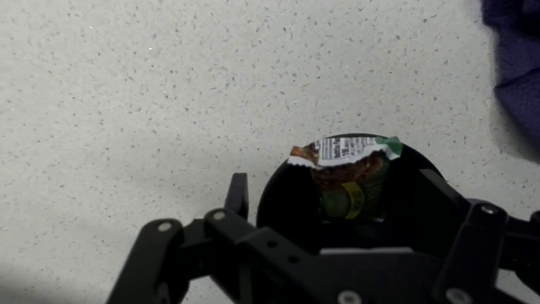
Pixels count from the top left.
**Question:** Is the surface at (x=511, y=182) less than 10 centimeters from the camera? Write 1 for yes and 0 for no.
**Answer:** 0

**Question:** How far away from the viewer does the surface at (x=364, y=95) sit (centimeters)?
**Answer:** 22.9

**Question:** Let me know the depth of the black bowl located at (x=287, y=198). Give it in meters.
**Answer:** 0.189

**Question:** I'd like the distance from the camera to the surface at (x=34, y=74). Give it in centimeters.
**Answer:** 23.6

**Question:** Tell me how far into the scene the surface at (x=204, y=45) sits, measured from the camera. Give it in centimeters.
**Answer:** 22.4

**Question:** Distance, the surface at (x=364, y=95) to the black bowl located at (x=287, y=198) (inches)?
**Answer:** 3.9

